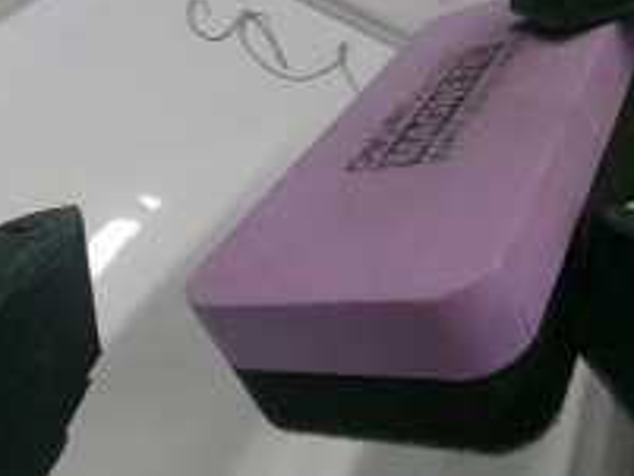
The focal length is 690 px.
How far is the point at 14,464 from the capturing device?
7.9cm

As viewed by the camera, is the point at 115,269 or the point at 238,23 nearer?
the point at 115,269

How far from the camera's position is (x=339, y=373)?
83 millimetres

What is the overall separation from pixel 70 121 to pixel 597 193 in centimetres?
19.9

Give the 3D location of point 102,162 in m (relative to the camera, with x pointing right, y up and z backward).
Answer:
(-0.076, 0.026, -0.241)

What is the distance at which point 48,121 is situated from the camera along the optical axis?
0.246 meters

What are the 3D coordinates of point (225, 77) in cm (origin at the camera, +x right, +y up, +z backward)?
(-3.8, 6.6, -28.9)

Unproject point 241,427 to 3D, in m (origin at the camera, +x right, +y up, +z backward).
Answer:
(-0.022, -0.054, -0.192)

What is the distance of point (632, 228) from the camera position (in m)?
0.090

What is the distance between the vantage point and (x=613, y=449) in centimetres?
22.4

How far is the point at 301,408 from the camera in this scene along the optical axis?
8.9 centimetres

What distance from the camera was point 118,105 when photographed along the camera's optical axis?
26.0cm

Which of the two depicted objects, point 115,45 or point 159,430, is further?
point 115,45

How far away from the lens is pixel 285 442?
0.632ft

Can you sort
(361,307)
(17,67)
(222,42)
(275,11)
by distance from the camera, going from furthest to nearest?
(275,11)
(222,42)
(17,67)
(361,307)

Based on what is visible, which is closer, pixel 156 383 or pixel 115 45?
pixel 156 383

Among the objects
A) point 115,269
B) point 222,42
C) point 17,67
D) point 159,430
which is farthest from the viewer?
point 222,42

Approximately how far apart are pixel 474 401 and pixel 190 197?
0.581ft

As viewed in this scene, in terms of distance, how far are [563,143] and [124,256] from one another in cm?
15.7

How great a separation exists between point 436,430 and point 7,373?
52mm

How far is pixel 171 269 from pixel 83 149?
59mm

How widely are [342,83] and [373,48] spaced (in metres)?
0.036

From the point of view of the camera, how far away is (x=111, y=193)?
0.232m
